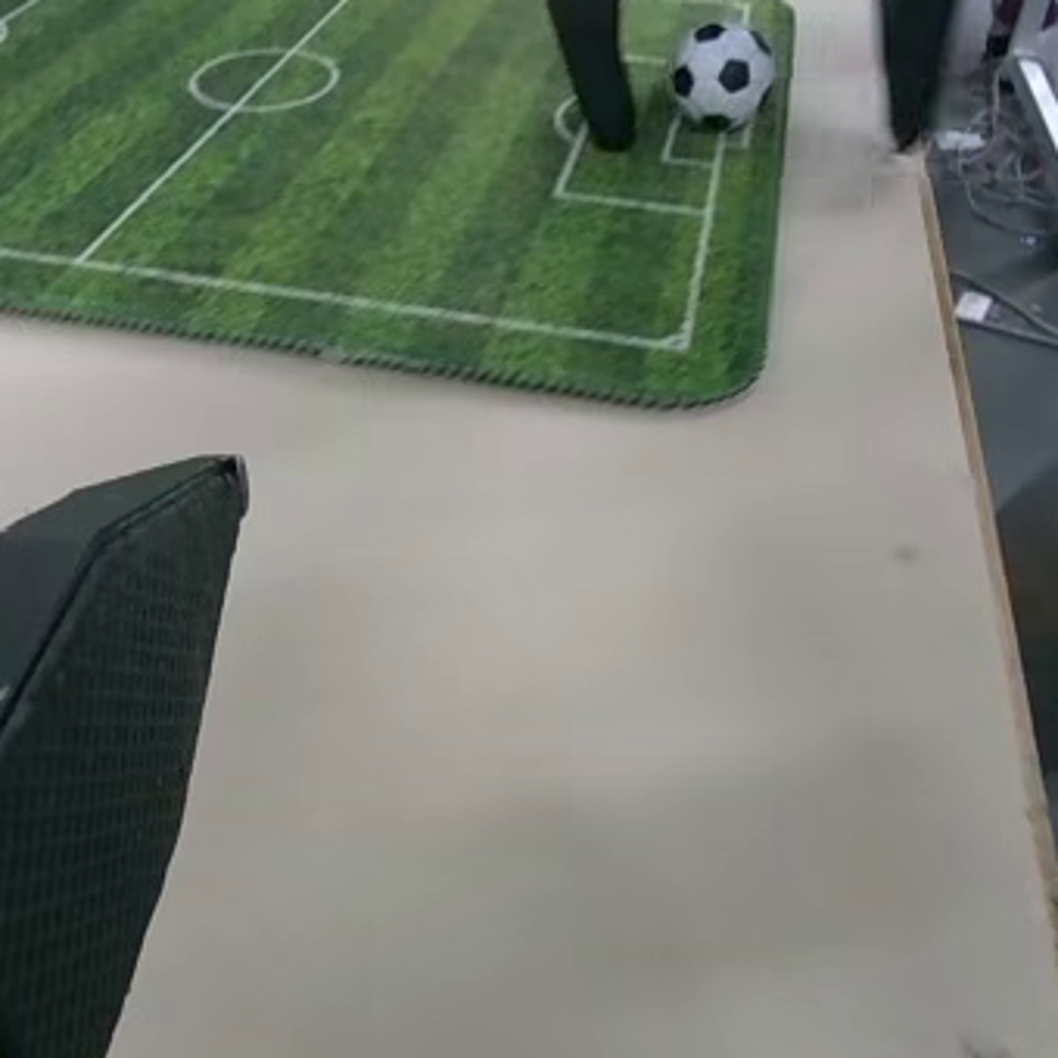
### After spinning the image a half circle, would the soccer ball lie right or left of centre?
left

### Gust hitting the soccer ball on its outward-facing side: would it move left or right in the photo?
left

